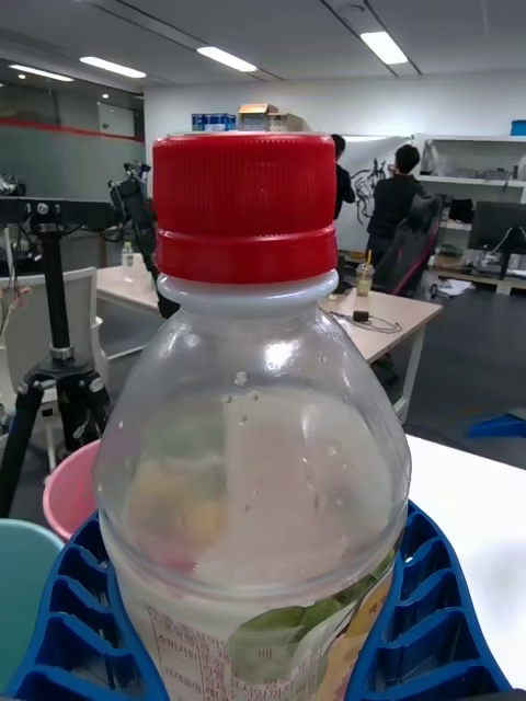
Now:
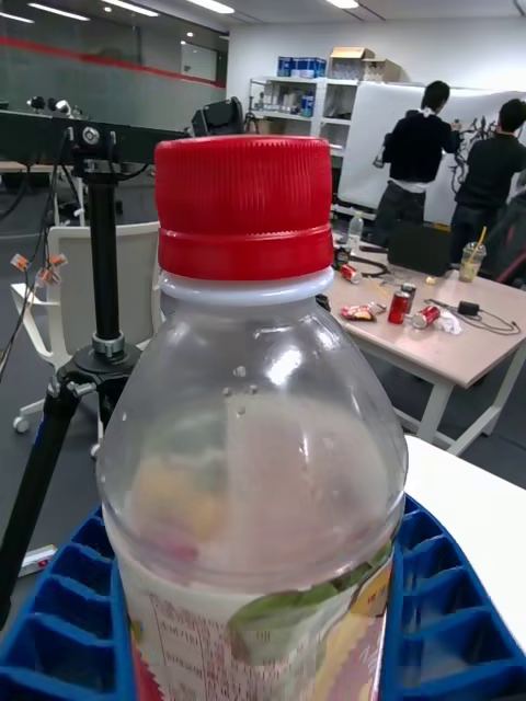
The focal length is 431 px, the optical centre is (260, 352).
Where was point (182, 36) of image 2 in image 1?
[98, 98]
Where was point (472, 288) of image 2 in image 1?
[367, 300]
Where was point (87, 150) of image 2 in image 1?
[40, 218]
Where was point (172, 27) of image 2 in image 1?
[87, 90]
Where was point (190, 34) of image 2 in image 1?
[105, 96]
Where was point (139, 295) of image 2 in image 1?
[78, 333]
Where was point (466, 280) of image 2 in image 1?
[362, 295]
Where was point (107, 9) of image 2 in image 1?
[22, 76]
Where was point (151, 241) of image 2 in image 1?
[86, 285]
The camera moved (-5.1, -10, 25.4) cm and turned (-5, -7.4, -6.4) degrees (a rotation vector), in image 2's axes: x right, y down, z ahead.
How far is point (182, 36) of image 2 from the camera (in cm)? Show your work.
In image 1: (98, 98)
Lens distortion: small
Without the rotation = (98, 98) rotated by (5, 7.4, 6.4) degrees = (183, 41)
Shift in y = 41 − 36 = 5 px, too small to triangulate
Depth ≈ 669.6 cm
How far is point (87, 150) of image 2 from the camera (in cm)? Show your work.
In image 1: (40, 218)
Lens distortion: small
Without the rotation = (40, 218) rotated by (5, 7.4, 6.4) degrees = (118, 163)
Shift in x = 118 − 87 = 31 px
Pixels from centre = 118 − 260 = -142 px
Depth = (focal length × move right − pixels from centre × move ahead) ÷ shift = (431 × (-5.1) − (-142) × 25.4) ÷ 31 = (-2198.1 − (-3606.8)) ÷ 31 = 1408.7 ÷ 31 = 45.4 cm
